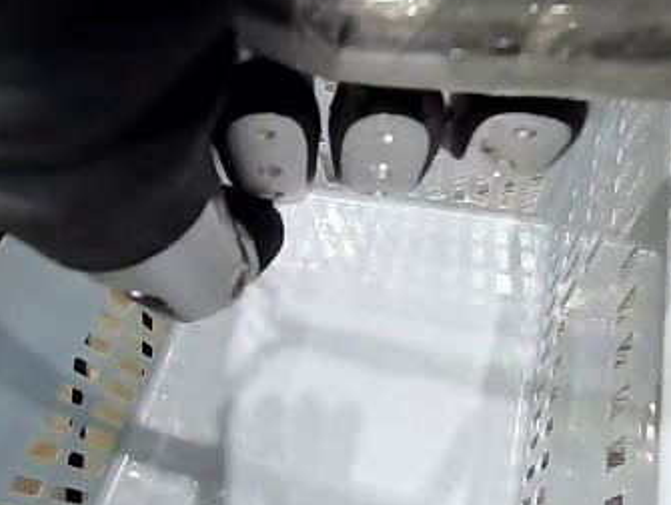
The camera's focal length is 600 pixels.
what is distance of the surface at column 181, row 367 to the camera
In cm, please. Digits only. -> 36.6
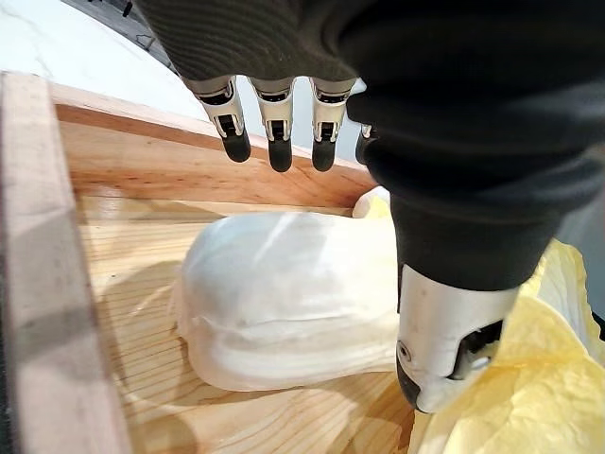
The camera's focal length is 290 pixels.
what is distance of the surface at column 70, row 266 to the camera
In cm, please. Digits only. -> 7.2
